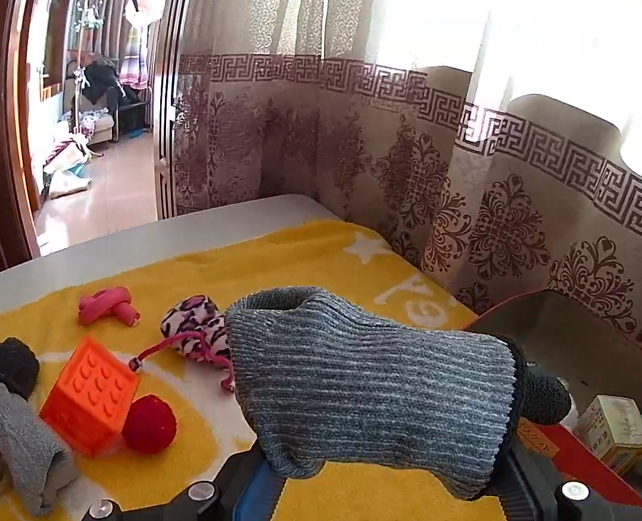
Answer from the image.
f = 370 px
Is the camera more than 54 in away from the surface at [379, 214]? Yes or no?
no
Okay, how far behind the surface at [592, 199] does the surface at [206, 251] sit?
6.4 in
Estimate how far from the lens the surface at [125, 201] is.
93.7 in
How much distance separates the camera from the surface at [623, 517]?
1.8 in
